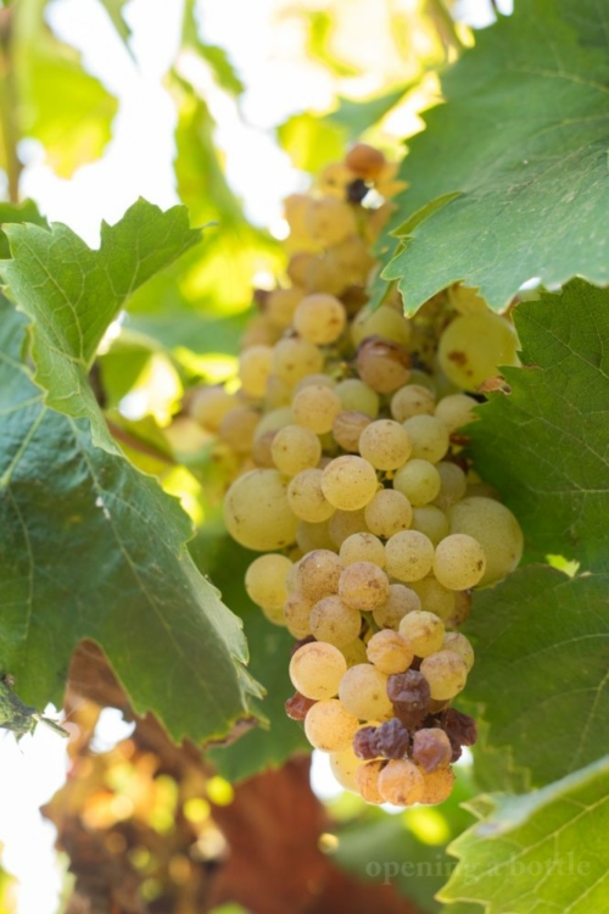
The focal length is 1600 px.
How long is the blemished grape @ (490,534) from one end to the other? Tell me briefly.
Around 1.9 centimetres, longest side.
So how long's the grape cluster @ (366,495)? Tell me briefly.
My estimate is 14.5 centimetres.
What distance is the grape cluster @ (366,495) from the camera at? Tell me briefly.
Roughly 35.2 centimetres from the viewpoint.
